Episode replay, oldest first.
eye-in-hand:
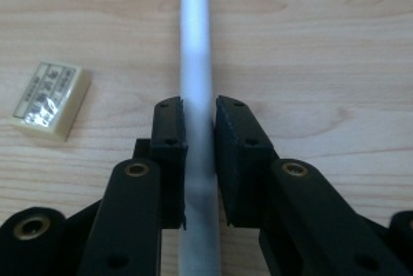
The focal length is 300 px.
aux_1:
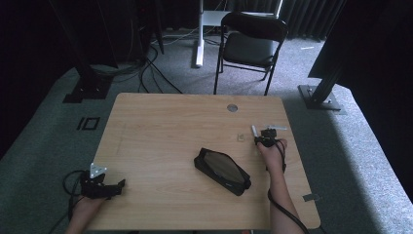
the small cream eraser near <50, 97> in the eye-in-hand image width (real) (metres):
0.024
